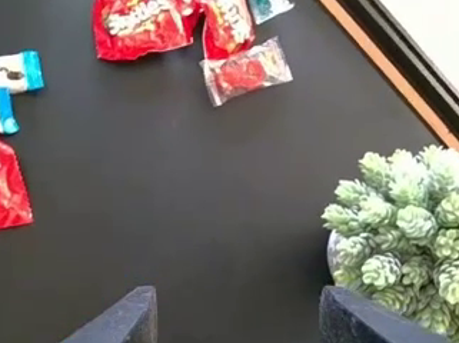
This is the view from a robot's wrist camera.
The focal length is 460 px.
How far is the spiky plant @ (x=446, y=247) displaced sideways from the gripper fingers?
A: 5 inches right
B: 5 inches left
A
Tell me how far into the scene the spiky plant @ (x=446, y=247) sits, measured from the camera.
A: 26 inches
B: 11 inches
C: 17 inches
D: 7 inches
B
